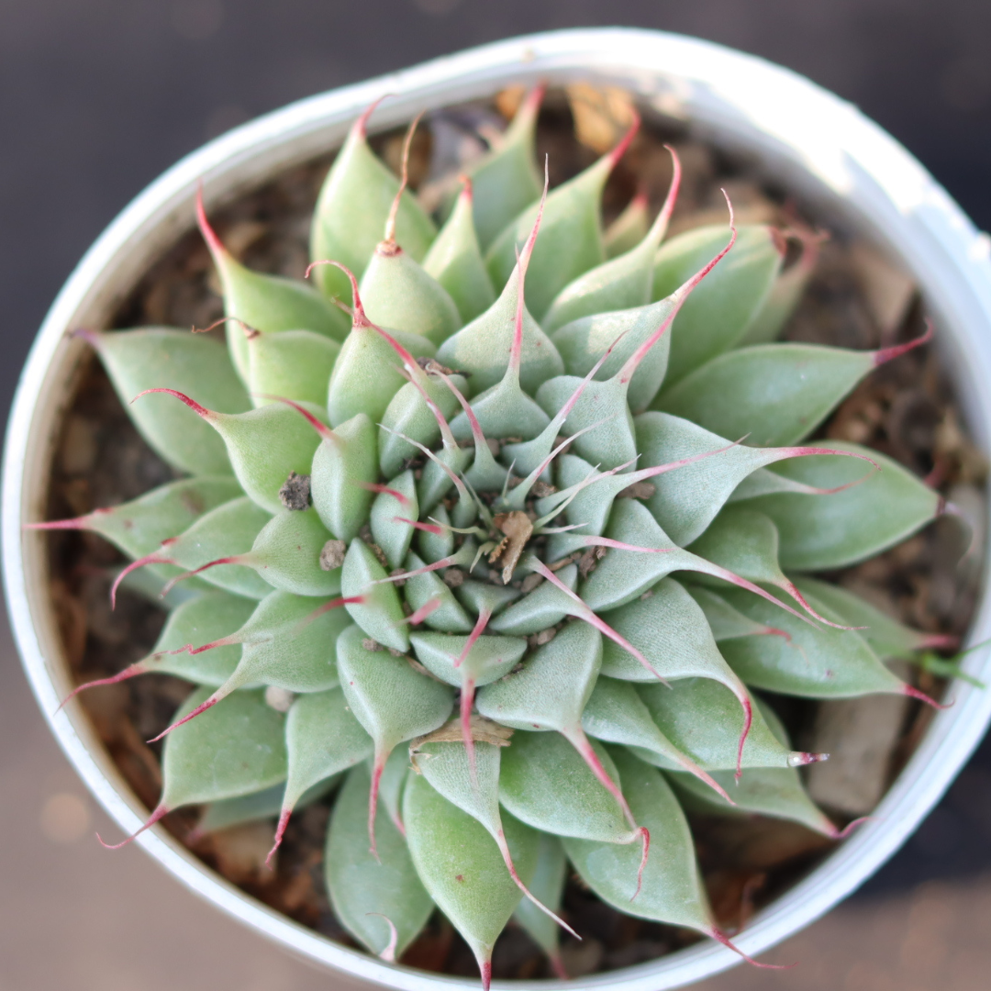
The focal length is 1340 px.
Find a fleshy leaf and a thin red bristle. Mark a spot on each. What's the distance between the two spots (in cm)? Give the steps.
Fleshy leaf: at (771, 389), depth: about 13.4 cm
Thin red bristle: at (678, 305), depth: about 11.9 cm
Difference across the image: about 1.3 cm
Depth difference = 13.4 - 11.9 = 1.5 cm
Distance = sqrt(difference across the image^2 + depth difference^2) = sqrt(1.3^2 + 1.5^2) = 2.0 cm
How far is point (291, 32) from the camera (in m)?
0.20
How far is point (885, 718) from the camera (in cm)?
15.5
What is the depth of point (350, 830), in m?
0.14
